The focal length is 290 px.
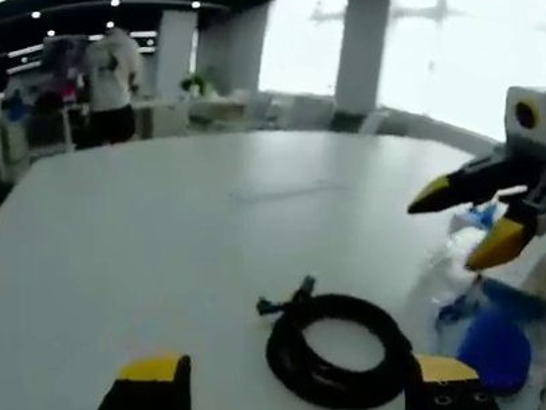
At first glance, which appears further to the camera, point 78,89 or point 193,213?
point 78,89

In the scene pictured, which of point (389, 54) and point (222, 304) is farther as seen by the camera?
point (389, 54)

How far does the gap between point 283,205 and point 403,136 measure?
2.616m

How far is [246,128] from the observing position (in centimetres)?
266.3

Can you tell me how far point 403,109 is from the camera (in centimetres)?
259.8

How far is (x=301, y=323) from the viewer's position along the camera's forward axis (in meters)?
0.206

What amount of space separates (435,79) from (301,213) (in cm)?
264.5

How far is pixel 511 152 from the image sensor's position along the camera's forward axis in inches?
7.76

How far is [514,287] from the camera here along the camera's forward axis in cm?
22.5

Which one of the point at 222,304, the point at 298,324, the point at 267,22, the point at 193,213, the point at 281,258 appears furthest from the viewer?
the point at 267,22

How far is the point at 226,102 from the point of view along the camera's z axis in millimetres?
3189

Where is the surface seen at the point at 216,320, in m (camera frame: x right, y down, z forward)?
(-0.046, 0.091, 0.211)

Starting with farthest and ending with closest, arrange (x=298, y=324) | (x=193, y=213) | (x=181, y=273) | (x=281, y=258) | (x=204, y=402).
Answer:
(x=193, y=213) > (x=281, y=258) > (x=181, y=273) > (x=298, y=324) > (x=204, y=402)

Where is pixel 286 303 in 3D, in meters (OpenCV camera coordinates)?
(0.010, 0.077, 0.215)

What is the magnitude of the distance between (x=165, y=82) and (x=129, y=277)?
556.4 cm

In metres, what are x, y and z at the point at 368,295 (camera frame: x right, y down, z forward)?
(0.091, 0.085, 0.252)

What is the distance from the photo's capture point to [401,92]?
8.437 feet

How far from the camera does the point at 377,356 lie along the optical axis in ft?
0.597

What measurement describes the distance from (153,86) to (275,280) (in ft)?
18.454

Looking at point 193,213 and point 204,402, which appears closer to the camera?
point 204,402

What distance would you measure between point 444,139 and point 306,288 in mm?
2625

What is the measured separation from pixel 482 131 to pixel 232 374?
266.9 centimetres

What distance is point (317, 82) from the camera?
352.1cm
